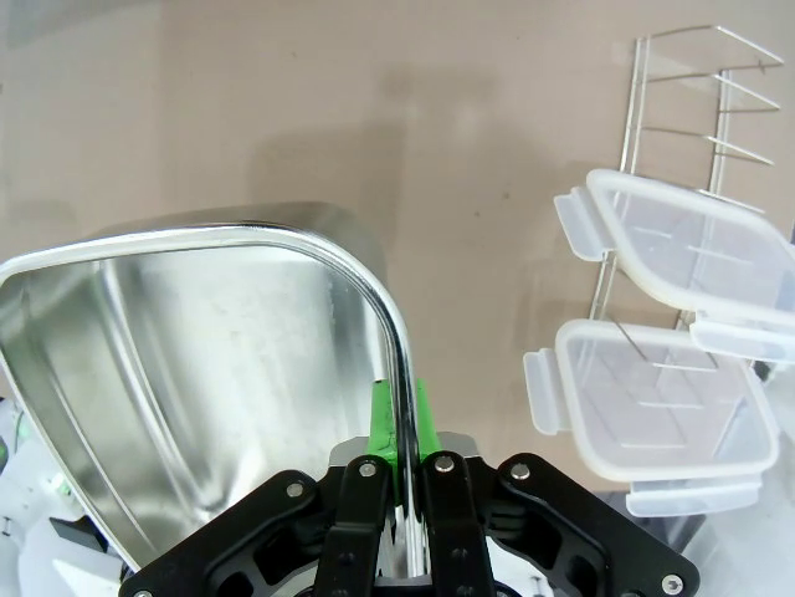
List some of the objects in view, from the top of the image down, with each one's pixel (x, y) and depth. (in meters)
- metal wire rack: [733, 97], 0.277 m
- clear plastic lid: [765, 331], 0.188 m
- clear plastic lid: [642, 403], 0.282 m

